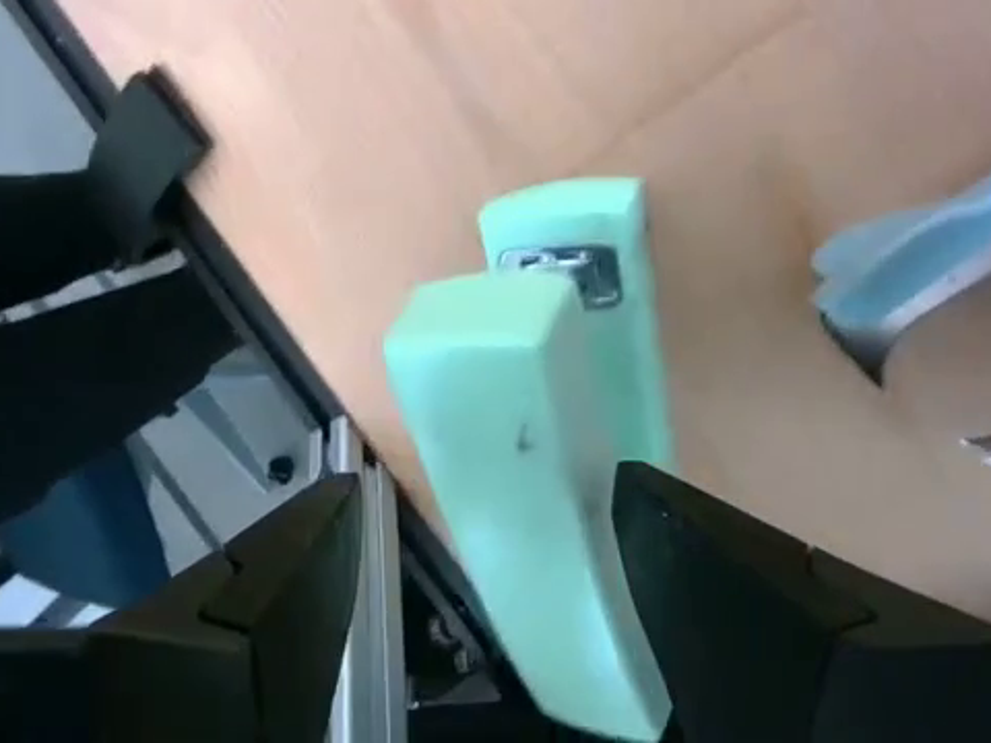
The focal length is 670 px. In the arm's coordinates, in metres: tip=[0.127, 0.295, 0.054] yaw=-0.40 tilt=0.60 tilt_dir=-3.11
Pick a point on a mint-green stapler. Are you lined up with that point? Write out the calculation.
Mint-green stapler: pixel (554, 455)
Spot straight below the gripper: (490, 485)
Gap right in the picture ≈ 0.009 m
Gap up in the picture ≈ 0.008 m
Picture right, in the arm's axes = (cos(yaw), sin(yaw)) = (cos(-0.40), sin(-0.40)) = (0.921, -0.389)
Picture up, in the arm's axes = (-sin(yaw), cos(yaw)) = (0.389, 0.921)
Move = gap right × picture right + gap up × picture up = 0.009 × (0.921, -0.389) + 0.008 × (0.389, 0.921) = (0.011, 0.004) m
Goal = tip + move = (0.127, 0.295) + (0.011, 0.004) = (0.138, 0.299) m
Length of the move = √(0.011² + 0.004²) = 0.012 m
Lined up (within 0.02 m)? 0.012 < 0.02, so yes
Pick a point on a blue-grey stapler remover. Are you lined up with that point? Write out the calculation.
Blue-grey stapler remover: pixel (956, 269)
Spot straight below the gripper: (490, 485)
Gap right in the picture ≈ 0.052 m
Gap up in the picture ≈ 0.036 m
Picture right, in the arm's axes = (cos(yaw), sin(yaw)) = (cos(-0.40), sin(-0.40)) = (0.921, -0.389)
Picture up, in the arm's axes = (-sin(yaw), cos(yaw)) = (0.389, 0.921)
Move = gap right × picture right + gap up × picture up = 0.052 × (0.921, -0.389) + 0.036 × (0.389, 0.921) = (0.062, 0.013) m
Goal = tip + move = (0.127, 0.295) + (0.062, 0.013) = (0.189, 0.308) m
Length of the move = √(0.062² + 0.013²) = 0.063 m
Lined up (within 0.02 m)? 0.063 ≥ 0.02, so no
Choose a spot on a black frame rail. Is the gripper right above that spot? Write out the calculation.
Black frame rail: pixel (81, 75)
Spot straight below the gripper: (490, 485)
Gap right in the picture ≈ -0.156 m
Gap up in the picture ≈ 0.041 m
Picture right, in the arm's axes = (cos(yaw), sin(yaw)) = (cos(-0.40), sin(-0.40)) = (0.921, -0.389)
Picture up, in the arm's axes = (-sin(yaw), cos(yaw)) = (0.389, 0.921)
Move = gap right × picture right + gap up × picture up = -0.156 × (0.921, -0.389) + 0.041 × (0.389, 0.921) = (-0.128, 0.098) m
Goal = tip + move = (0.127, 0.295) + (-0.128, 0.098) = (-0.001, 0.393) m
Length of the move = √((-0.128)² + 0.098²) = 0.161 m
Lined up (within 0.02 m)? 0.161 ≥ 0.02, so no
